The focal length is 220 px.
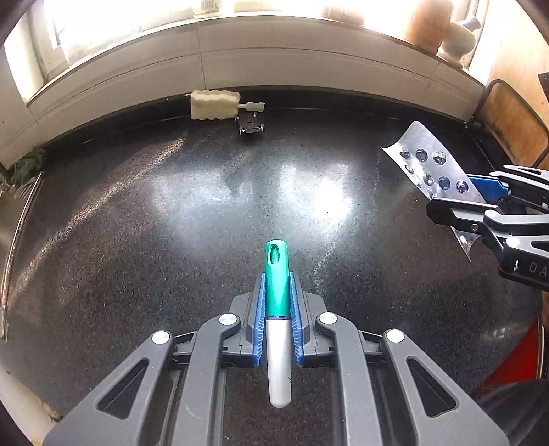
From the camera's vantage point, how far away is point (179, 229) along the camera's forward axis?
0.228 m

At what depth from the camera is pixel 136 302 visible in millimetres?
184

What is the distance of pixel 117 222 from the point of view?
228 millimetres

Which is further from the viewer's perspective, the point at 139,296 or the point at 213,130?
the point at 213,130

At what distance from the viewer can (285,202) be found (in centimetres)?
25.1

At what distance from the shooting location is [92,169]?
0.906ft

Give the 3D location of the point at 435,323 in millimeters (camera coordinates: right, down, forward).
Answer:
(185, 116, 181)

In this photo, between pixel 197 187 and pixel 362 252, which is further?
pixel 197 187

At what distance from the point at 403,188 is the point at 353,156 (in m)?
0.088

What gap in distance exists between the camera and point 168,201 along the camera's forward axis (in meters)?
0.246

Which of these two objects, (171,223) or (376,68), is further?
(376,68)

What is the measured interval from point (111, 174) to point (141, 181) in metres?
0.075

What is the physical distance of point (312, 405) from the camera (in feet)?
0.475

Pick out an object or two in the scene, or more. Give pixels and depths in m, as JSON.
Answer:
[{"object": "green-capped white marker", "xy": [278, 312], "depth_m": 0.107}]

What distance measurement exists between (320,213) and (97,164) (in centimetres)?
38.3

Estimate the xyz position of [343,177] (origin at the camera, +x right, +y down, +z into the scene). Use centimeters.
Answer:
(9.2, -6.1, 27.5)

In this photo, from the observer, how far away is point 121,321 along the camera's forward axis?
17.1 cm

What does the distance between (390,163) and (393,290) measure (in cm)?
20.1
